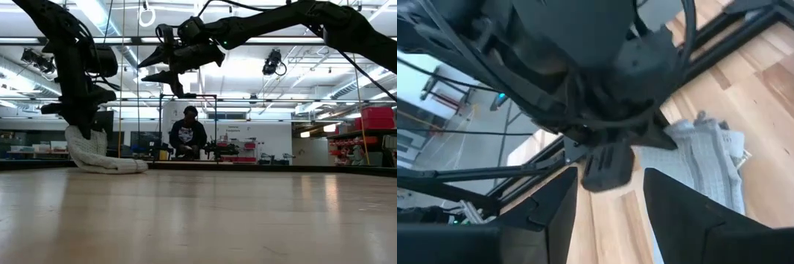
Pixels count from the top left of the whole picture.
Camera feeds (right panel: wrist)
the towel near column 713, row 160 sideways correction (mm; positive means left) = -139
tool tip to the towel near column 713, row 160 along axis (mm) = 172
